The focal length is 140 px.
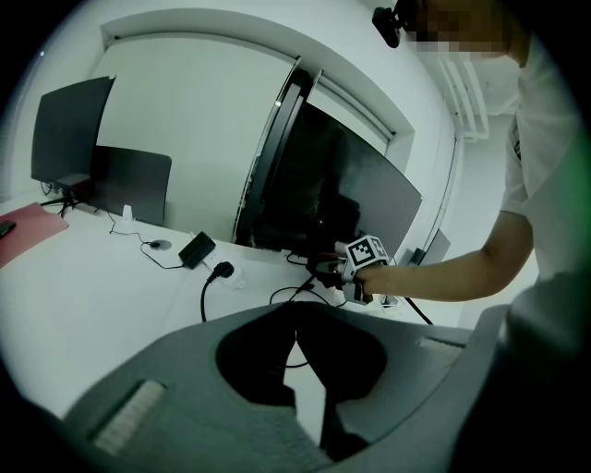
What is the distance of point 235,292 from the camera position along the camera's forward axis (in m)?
0.298

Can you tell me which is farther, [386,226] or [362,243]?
[386,226]

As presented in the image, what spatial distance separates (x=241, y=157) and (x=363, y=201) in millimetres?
554

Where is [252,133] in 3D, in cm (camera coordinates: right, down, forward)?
(-19.5, -46.4, 55.3)

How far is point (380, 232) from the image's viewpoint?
47.6cm

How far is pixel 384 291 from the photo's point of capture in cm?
26.9

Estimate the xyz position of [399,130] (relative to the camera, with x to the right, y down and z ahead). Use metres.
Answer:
(0.783, -0.768, 0.753)

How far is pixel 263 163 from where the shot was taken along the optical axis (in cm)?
68.0

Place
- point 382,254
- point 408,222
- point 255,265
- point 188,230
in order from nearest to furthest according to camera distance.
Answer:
point 382,254
point 255,265
point 408,222
point 188,230

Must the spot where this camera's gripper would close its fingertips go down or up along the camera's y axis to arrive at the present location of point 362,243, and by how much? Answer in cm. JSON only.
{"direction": "up", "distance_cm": 2.9}

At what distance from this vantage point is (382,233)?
48.1 centimetres

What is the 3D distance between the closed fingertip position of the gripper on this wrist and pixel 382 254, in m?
0.279

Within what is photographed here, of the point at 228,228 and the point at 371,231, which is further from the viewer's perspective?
the point at 228,228

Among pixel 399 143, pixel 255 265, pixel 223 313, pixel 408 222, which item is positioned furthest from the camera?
pixel 399 143

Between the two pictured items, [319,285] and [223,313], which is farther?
[319,285]

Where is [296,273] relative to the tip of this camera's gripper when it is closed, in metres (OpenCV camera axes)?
(0.000, 0.090, 0.368)

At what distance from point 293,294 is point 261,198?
54.9 centimetres

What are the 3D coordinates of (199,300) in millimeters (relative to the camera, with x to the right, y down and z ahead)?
(-191, 136, 234)

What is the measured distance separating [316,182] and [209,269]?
35.4 cm

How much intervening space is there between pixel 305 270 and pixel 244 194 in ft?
1.520

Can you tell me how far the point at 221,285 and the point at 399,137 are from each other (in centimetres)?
137.0

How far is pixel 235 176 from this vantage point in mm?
601

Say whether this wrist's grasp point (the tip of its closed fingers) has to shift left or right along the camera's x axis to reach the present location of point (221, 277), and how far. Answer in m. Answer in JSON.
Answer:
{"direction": "left", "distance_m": 0.174}

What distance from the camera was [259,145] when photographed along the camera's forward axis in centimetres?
58.9

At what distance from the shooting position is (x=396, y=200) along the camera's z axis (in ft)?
1.430

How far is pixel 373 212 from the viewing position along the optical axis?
0.423 m

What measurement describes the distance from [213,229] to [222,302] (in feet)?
1.638
